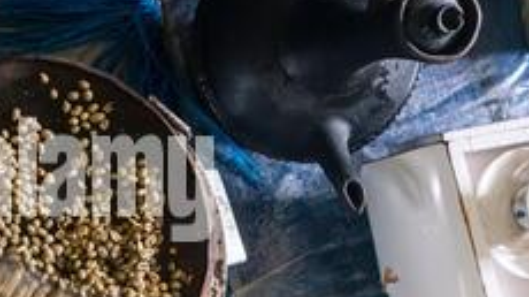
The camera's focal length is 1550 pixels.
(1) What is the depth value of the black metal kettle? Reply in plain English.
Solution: The black metal kettle has a depth from the camera of 1.20 metres.
